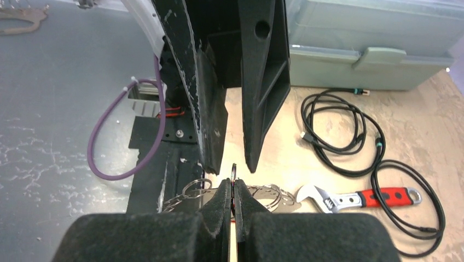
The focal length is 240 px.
### Suppose the image were accidentally flipped horizontally. Would the red-handled wrench located at (355, 197) then show up to the left or right of the keys located at (273, 196)?
left

### An arrow in the image starts at the keys located at (273, 196) and ends at the red-handled wrench located at (355, 197). Ignoring vertical movement, which way does it point, right or left?
right

